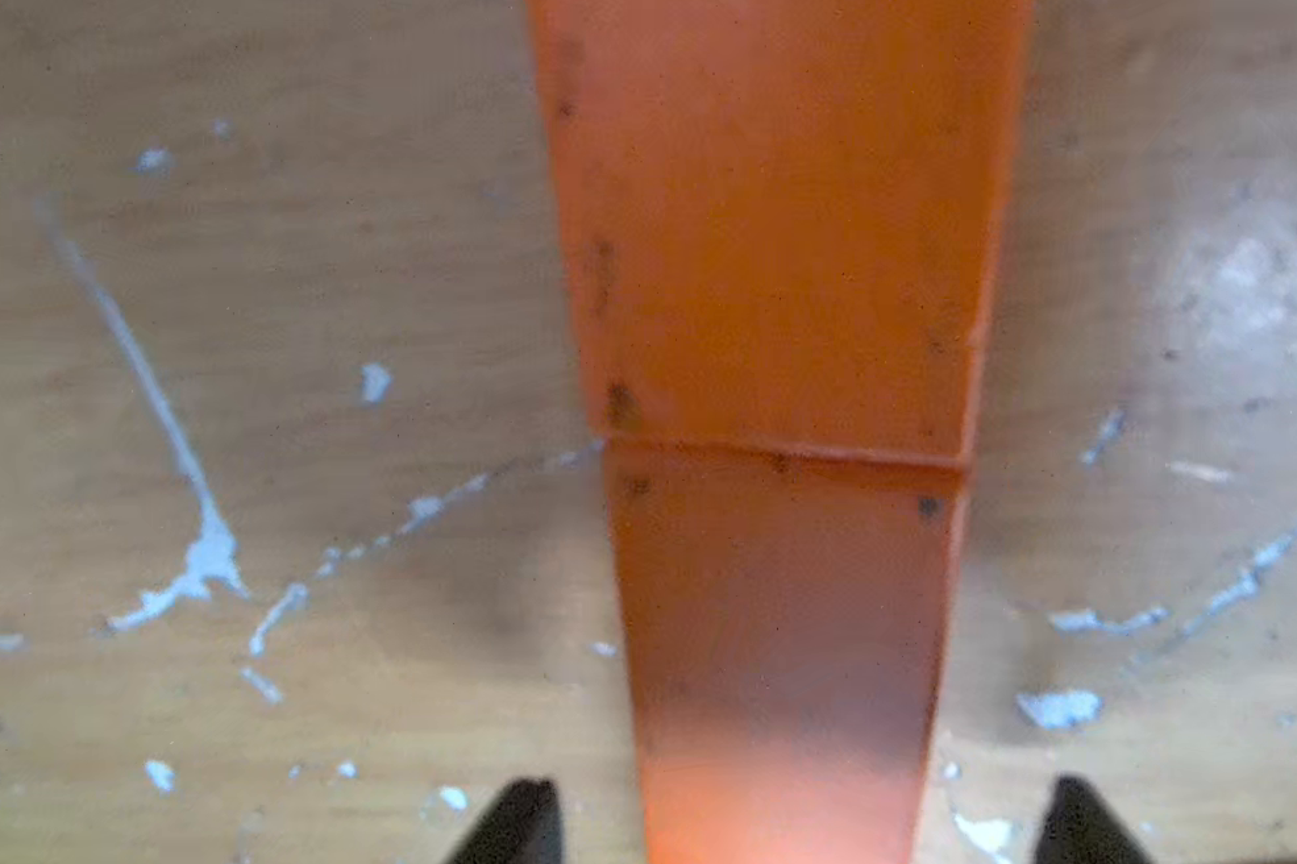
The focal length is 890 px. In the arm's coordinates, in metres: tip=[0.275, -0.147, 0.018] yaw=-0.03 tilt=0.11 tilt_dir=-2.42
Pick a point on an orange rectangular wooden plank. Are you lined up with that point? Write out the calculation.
Orange rectangular wooden plank: pixel (780, 559)
Where the gripper would land: (779, 808)
Error right in the picture ≈ 0.000 m
Error up in the picture ≈ 0.036 m
Picture right, in the arm's axes = (cos(yaw), sin(yaw)) = (cos(-0.03), sin(-0.03)) = (1.000, -0.030)
Picture up, in the arm's axes = (-sin(yaw), cos(yaw)) = (0.030, 1.000)
Move = error right × picture right + error up × picture up = 0.000 × (1.000, -0.030) + 0.036 × (0.030, 1.000) = (0.001, 0.036) m
New position = tip + move = (0.275, -0.147) + (0.001, 0.036) = (0.276, -0.111) m
Distance to move = √(0.001² + 0.036²) = 0.036 m
Lined up (within 0.02 m)? 0.036 ≥ 0.02, so no
